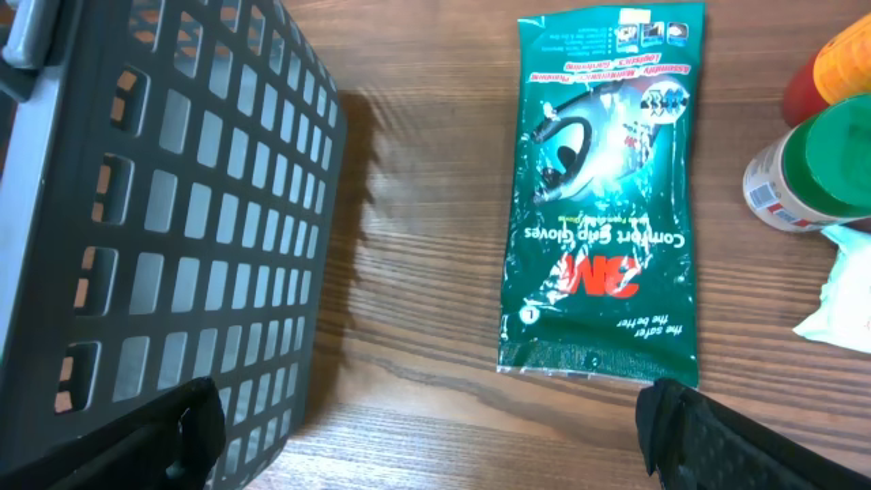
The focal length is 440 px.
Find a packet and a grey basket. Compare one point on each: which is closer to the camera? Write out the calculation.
Packet: at (600, 267), depth ~ 33.1 cm
Grey basket: at (170, 177), depth ~ 19.5 cm
Comparison: 19.5 < 33.1
Closer: grey basket
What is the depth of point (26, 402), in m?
0.145
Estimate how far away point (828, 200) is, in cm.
24.6
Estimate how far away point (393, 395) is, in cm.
37.6
